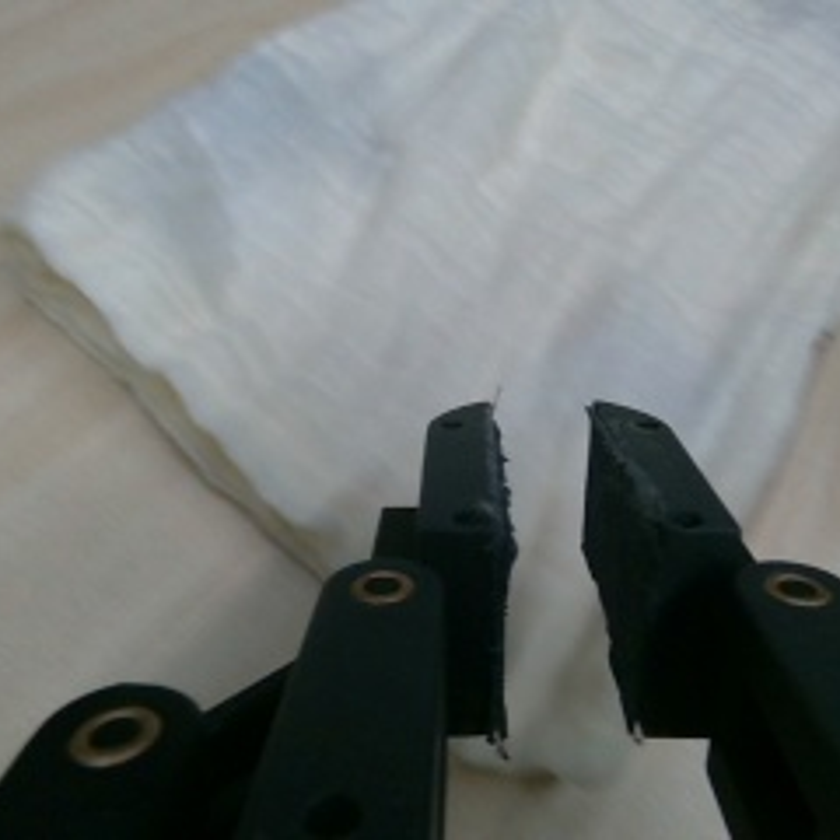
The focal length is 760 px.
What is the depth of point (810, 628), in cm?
6.4
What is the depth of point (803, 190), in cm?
19.4
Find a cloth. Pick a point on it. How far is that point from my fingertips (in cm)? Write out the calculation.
Where the fingertips would meet: at (541, 470), depth ≈ 11.4 cm
Cloth: at (554, 201), depth ≈ 18.1 cm
Ahead = object depth − fingertip depth = 18.1 − 11.4 = 6.7 cm
Right of the fingertips ≈ 0.9 cm
Down from the fingertips ≈ -6.0 cm
Total distance = √(ahead² + right² + down²) = √(6.7² + 0.9² + (-6.0)²) = 9.0 cm
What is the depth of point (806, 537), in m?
0.15
